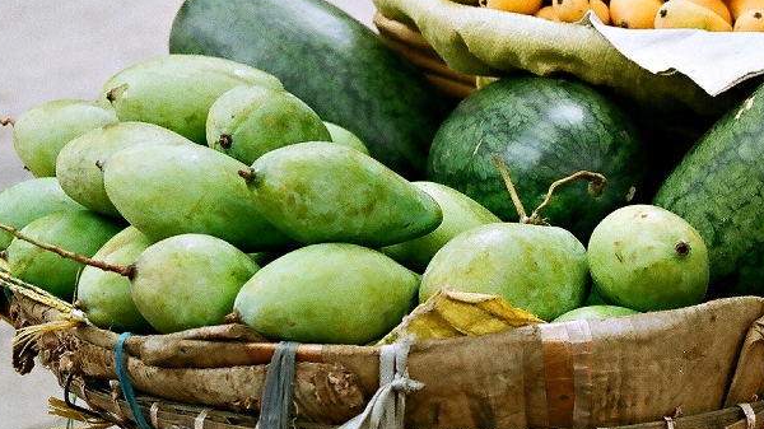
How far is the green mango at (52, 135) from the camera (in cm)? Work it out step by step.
Opposite edges: (23, 164), (96, 102)
True size ≈ 7.6 cm
Size in pixels = √((96 − 23)² + (164 − 102)²) = 96 px
Focal length ≈ 3250 px
Depth = focal length × true size / size in pixels = 3250 × 7.6 / 96 = 257.3 cm
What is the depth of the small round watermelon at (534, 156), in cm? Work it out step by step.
Opposite edges: (459, 103), (632, 199)
True size ≈ 16.1 cm
Size in pixels = √((632 − 459)² + (199 − 103)²) = 198 px
Depth = focal length × true size / size in pixels = 3250 × 16.1 / 198 = 264.3 cm
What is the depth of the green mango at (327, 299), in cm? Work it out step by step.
Opposite edges: (237, 293), (416, 299)
True size ≈ 13.2 cm
Size in pixels = √((416 − 237)² + (299 − 293)²) = 179 px
Depth = focal length × true size / size in pixels = 3250 × 13.2 / 179 = 239.7 cm
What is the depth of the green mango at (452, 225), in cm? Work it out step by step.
Opposite edges: (418, 181), (497, 223)
True size ≈ 7.0 cm
Size in pixels = √((497 − 418)² + (223 − 181)²) = 89 px
Depth = focal length × true size / size in pixels = 3250 × 7.0 / 89 = 255.6 cm
